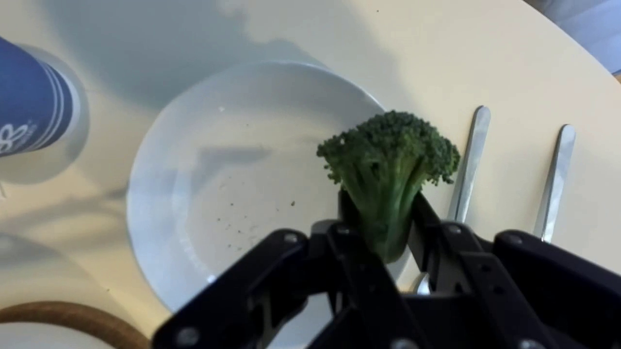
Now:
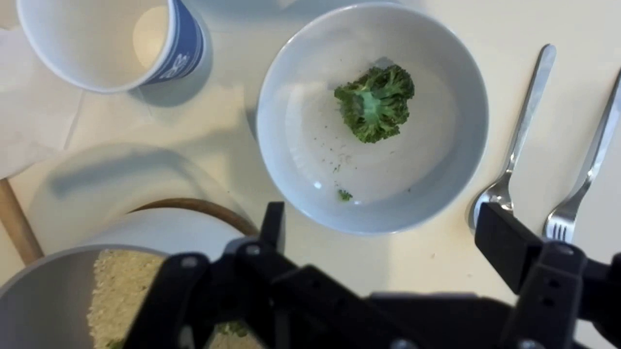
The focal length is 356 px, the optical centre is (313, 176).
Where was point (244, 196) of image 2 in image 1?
[130, 294]
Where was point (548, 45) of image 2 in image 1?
[481, 107]
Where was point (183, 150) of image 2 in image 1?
[47, 239]
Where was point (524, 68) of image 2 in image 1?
[457, 132]
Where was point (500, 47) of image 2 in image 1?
[430, 110]
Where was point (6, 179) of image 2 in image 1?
out of view
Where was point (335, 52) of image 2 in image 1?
[239, 117]
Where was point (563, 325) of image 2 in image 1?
on the gripper
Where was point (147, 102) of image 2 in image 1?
[0, 178]
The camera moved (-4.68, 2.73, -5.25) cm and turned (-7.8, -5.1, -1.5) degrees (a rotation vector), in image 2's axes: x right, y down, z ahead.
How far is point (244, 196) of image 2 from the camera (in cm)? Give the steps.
In image 1: (130, 294)
Lens distortion: small
Corrected for the turn = (130, 294) rotated by (7.8, 5.1, 1.5) degrees = (171, 235)
Shift in x = 171 - 244 = -73 px
Pixels from centre = 171 - 313 = -142 px
Depth = (focal length × move right - pixels from centre × move ahead) / shift = (356 × (-4.68) - (-142) × (-5.25)) / (-73) = (-1666.08 - 745.5) / (-73) = -2411.58 / (-73) = 33.0 cm
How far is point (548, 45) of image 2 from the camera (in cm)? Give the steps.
In image 1: (481, 107)
Lens distortion: small
Corrected for the turn = (481, 107) rotated by (7.8, 5.1, 1.5) degrees = (531, 56)
Shift in x = 531 - 548 = -17 px
Pixels from centre = 531 - 313 = 218 px
Depth = (focal length × move right - pixels from centre × move ahead) / shift = (356 × (-4.68) - 218 × (-5.25)) / (-17) = (-1666.08 - (-1144.5)) / (-17) = -521.58 / (-17) = 30.7 cm
